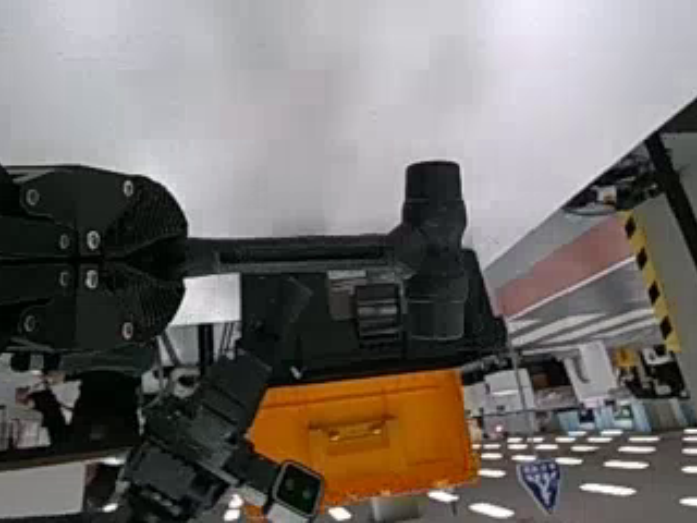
Checking: how far is the point at (652, 44) from my camera right now?
A: 0.579 m
B: 0.332 m
B
For this image, is the camera closer to the point at (517, 179) or not, when compared with the hammer near (434, 251)?
A: Yes
B: No
B
For this image, is the point at (70, 160) less than 0.5 m away from the camera?
A: No
B: Yes
B
